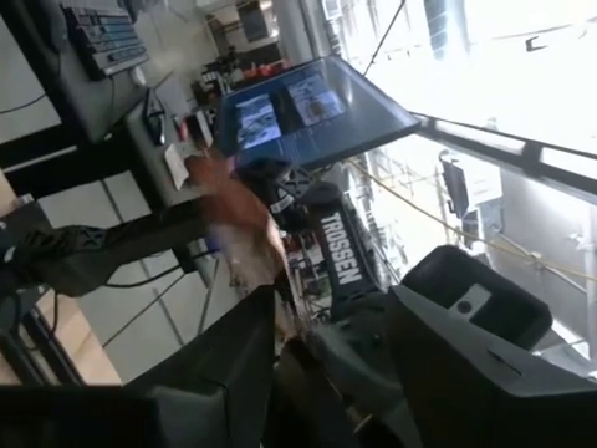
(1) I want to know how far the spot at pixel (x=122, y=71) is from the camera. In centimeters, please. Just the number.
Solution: 99.9
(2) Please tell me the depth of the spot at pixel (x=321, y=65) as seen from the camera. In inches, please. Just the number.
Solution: 49.8
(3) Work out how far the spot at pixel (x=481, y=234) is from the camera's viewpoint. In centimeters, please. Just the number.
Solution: 421.3
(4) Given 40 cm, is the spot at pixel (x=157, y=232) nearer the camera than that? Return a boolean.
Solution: false
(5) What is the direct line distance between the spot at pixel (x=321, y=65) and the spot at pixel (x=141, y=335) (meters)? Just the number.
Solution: 2.165
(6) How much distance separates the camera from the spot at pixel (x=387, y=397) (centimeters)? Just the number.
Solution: 15.2
